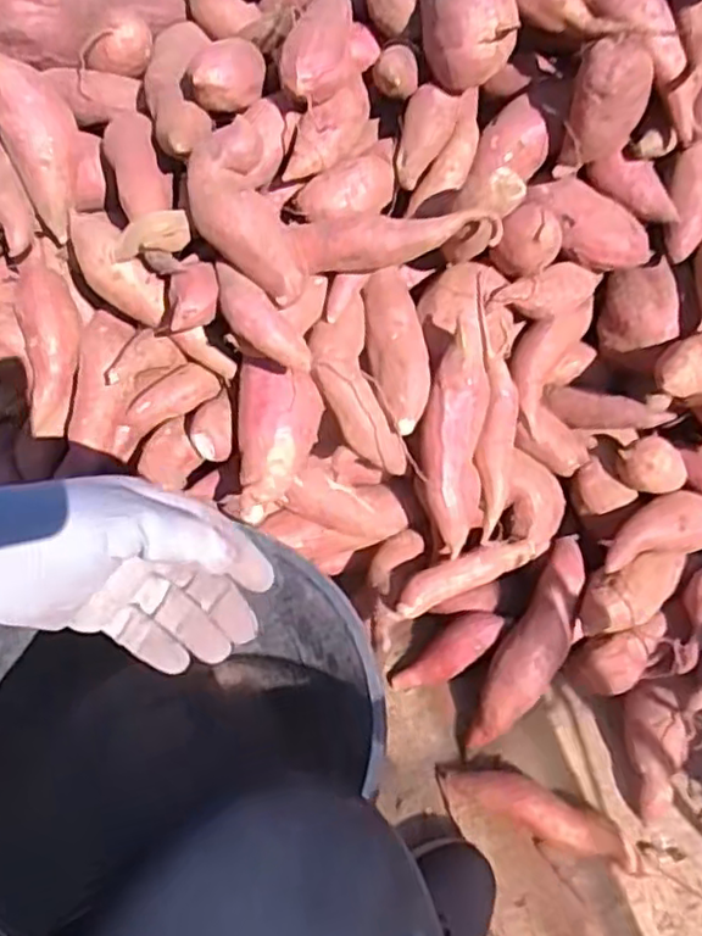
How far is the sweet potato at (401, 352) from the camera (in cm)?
66.6
